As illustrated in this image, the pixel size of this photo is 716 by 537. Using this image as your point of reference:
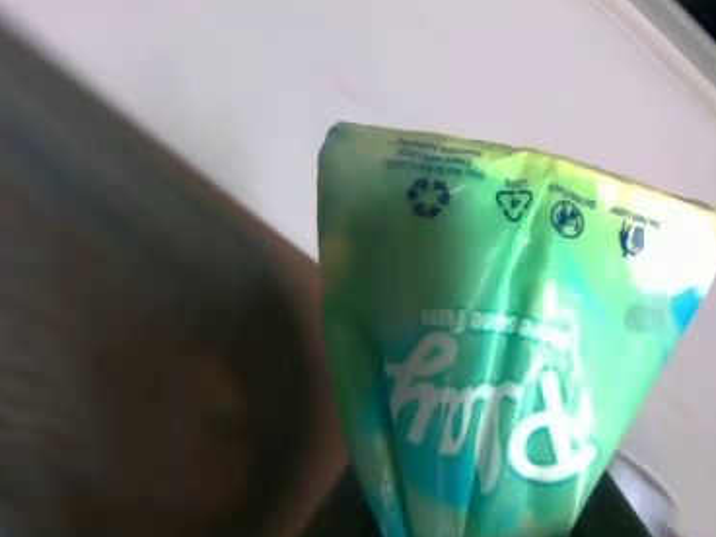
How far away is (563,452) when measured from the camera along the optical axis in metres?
0.069

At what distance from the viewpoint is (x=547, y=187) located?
0.238ft

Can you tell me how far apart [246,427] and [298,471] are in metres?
0.054

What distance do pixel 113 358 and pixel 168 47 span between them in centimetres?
26.5

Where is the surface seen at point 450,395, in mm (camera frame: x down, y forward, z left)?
(14, 70, -10)

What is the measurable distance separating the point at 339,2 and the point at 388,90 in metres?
0.075

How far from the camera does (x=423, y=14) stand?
0.466 meters

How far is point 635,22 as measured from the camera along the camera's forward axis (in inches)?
16.27

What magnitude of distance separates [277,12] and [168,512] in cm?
37.5

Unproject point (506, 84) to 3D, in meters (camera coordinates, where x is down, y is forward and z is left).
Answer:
(-0.141, 0.470, -0.115)

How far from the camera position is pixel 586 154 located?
1.560 ft

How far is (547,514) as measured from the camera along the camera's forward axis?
0.069 m

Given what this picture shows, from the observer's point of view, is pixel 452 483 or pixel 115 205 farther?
pixel 115 205

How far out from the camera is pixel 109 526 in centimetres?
42.2

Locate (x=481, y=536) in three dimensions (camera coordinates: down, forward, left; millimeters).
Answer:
(29, 67, -13)

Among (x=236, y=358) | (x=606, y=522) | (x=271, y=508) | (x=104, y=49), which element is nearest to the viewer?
(x=606, y=522)

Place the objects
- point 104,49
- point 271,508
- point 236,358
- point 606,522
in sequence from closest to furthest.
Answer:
point 606,522
point 271,508
point 236,358
point 104,49

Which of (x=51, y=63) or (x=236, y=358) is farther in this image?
(x=51, y=63)

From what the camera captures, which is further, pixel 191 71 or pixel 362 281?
pixel 191 71

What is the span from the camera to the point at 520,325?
2.74 inches

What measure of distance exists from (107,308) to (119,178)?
0.130 meters

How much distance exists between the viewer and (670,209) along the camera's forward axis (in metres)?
0.073

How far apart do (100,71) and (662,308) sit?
24.45 inches
